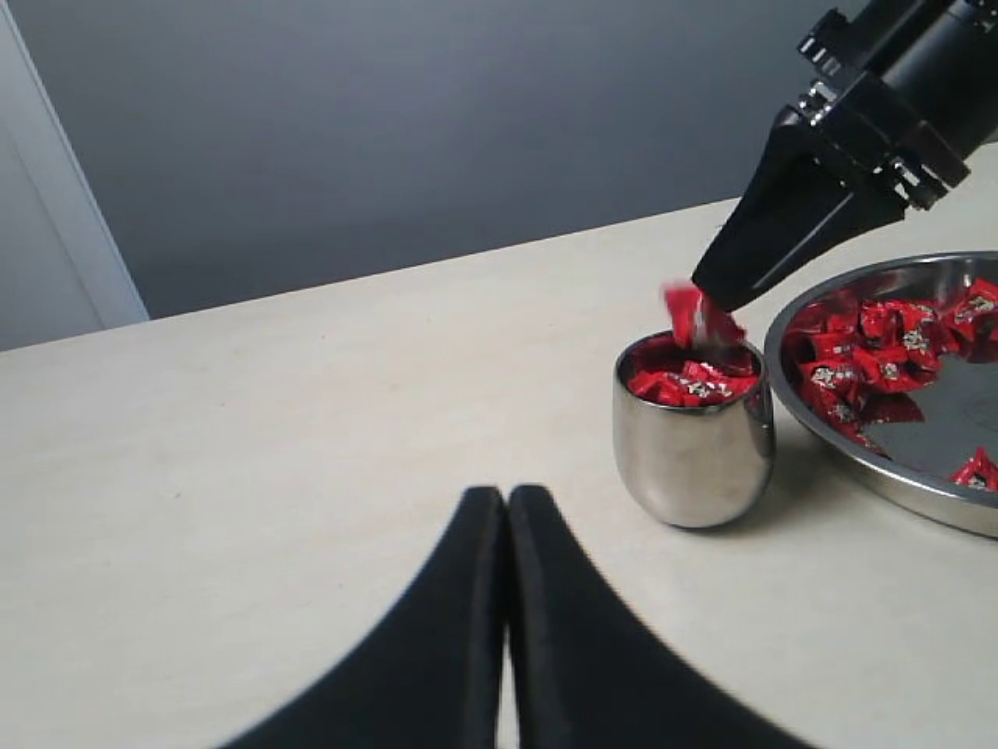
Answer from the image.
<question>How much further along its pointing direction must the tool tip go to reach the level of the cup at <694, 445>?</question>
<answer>roughly 0.209 meters</answer>
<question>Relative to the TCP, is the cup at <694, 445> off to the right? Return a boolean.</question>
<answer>true</answer>
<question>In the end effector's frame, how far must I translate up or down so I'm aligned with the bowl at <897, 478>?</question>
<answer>down by 0.107 meters</answer>
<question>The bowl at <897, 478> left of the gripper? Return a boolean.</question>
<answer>false</answer>
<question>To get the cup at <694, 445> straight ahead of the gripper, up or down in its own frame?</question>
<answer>down</answer>
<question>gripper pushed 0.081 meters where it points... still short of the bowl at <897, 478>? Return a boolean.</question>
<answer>true</answer>
